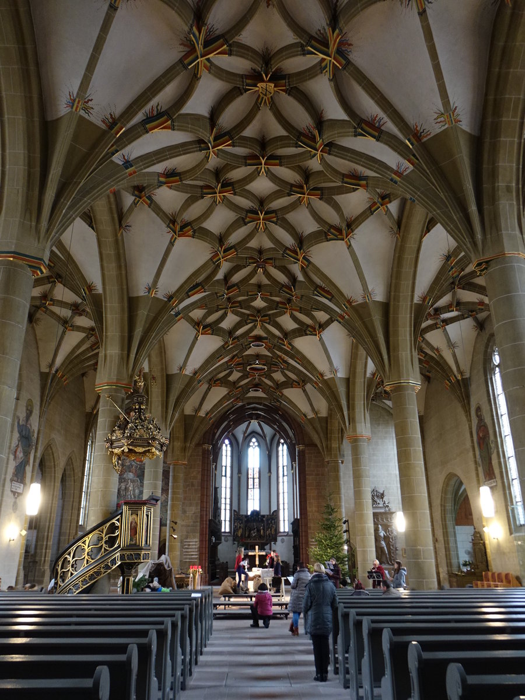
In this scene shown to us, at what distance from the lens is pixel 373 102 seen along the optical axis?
33.1ft

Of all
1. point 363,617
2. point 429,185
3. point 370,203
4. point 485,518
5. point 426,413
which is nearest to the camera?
point 363,617

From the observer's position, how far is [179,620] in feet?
16.4

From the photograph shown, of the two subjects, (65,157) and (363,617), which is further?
(65,157)

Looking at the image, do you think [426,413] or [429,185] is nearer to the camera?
[429,185]

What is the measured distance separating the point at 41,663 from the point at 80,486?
22815 millimetres

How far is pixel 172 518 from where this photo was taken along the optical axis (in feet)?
82.9

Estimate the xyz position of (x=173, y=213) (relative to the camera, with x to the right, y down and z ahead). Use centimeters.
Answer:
(-239, -366, 1427)

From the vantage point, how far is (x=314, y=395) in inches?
1043

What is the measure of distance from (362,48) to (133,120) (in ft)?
14.4

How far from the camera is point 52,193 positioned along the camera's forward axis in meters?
9.01

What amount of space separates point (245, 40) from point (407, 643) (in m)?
10.2

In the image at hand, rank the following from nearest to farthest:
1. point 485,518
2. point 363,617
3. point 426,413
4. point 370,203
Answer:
point 363,617, point 370,203, point 485,518, point 426,413

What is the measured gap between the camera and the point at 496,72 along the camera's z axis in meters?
8.82

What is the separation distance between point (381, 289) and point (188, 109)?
22.8 feet

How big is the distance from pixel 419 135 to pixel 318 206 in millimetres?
4942

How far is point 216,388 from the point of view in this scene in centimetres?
2783

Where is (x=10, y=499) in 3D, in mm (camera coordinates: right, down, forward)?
(-8096, 4794, 17094)

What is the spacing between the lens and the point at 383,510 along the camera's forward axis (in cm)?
2469

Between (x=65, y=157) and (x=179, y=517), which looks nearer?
(x=65, y=157)

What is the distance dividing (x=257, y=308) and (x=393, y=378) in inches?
335

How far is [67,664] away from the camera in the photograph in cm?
266

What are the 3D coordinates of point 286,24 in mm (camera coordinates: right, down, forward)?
(425, -5851, 9562)
